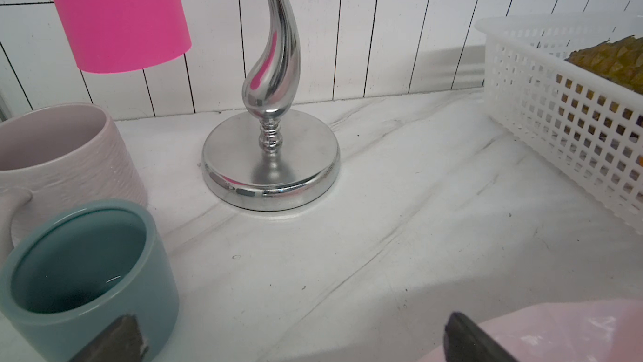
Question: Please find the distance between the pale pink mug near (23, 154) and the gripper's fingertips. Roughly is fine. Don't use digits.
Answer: Twenty-three centimetres.

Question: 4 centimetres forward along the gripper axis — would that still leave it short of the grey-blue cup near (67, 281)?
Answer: Yes.

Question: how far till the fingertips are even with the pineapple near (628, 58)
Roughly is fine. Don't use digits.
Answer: Twenty-four centimetres.

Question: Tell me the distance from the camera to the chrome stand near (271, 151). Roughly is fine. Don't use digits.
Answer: Thirty-one centimetres.

